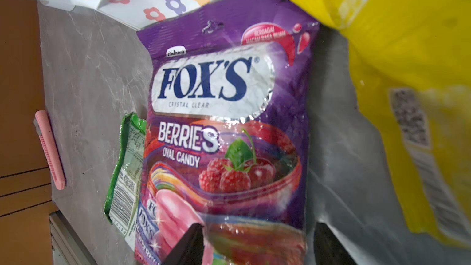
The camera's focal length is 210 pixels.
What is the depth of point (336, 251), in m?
0.07
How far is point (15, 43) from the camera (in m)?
0.36
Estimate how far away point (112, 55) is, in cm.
22.1
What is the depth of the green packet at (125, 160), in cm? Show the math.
Physical span ~ 11.2 cm
Endpoints: (118, 229), (131, 112)
Span in the image = sqrt((131 - 118)**2 + (229 - 112)**2) = 118 px
Distance = focal length * physical span / span in the image = 210 * 11.2 / 118 = 19.9 cm
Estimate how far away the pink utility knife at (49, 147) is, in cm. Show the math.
Physical span ~ 14.4 cm
Endpoints: (38, 111), (62, 188)
Span in the image = sqrt((62 - 38)**2 + (188 - 111)**2) = 81 px
Distance = focal length * physical span / span in the image = 210 * 14.4 / 81 = 37.3 cm
